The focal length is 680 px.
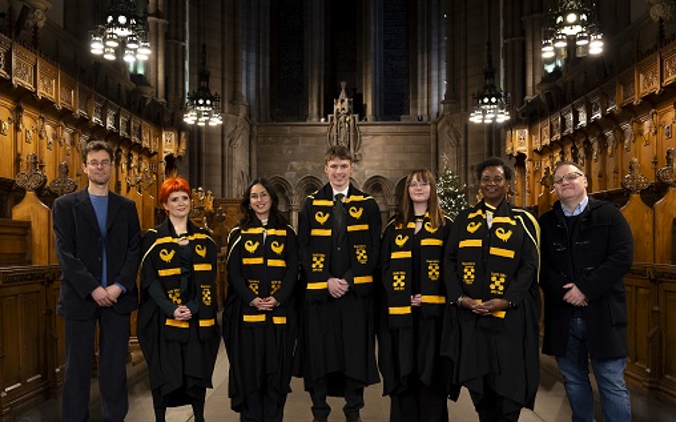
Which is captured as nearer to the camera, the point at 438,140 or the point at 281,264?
the point at 281,264

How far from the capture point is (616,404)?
406 centimetres

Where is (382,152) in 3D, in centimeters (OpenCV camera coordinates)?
(177, -232, 2709)

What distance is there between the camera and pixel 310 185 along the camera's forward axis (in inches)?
1062

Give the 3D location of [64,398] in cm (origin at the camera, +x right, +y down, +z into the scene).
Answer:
(-175, 120, 433)

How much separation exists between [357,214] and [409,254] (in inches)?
18.4

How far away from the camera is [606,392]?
4.13 m

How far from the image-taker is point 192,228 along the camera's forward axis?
15.8 ft

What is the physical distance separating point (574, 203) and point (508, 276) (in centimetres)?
64

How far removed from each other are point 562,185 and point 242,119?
71.0ft

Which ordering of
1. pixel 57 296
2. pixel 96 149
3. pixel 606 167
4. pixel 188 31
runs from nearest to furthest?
pixel 96 149 → pixel 57 296 → pixel 606 167 → pixel 188 31

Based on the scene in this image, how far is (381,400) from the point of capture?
6.25 metres

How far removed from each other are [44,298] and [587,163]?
12.8m

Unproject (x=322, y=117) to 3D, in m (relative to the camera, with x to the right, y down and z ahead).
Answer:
(-0.65, -3.95, 28.98)

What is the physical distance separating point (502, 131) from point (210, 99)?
398 inches

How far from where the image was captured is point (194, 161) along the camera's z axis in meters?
22.8

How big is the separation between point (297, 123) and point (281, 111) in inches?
170

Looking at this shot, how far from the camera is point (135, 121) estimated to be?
55.8ft

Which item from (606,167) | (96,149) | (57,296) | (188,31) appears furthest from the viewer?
(188,31)

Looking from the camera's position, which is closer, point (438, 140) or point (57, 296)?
point (57, 296)

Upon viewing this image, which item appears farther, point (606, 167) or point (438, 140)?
point (438, 140)

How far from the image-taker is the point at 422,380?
14.7 feet

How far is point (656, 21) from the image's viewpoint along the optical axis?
12.4 meters
